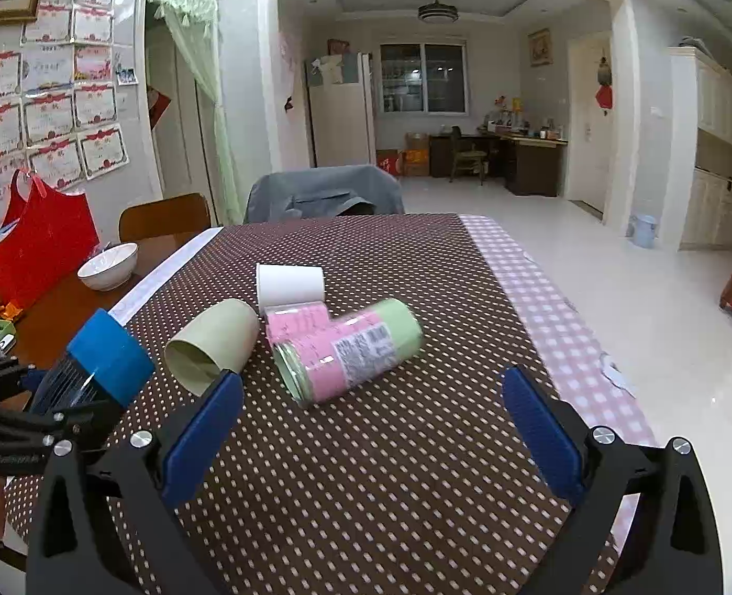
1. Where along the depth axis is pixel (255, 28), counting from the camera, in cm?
~166.6 centimetres
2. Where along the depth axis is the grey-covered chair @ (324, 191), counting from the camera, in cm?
~98.7 centimetres
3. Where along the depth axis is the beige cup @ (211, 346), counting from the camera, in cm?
~27.6 centimetres
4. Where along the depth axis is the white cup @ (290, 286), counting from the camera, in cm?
~40.2 centimetres
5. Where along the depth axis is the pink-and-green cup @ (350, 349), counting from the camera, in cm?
~27.8 centimetres
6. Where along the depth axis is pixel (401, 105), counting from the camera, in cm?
~432.7 centimetres
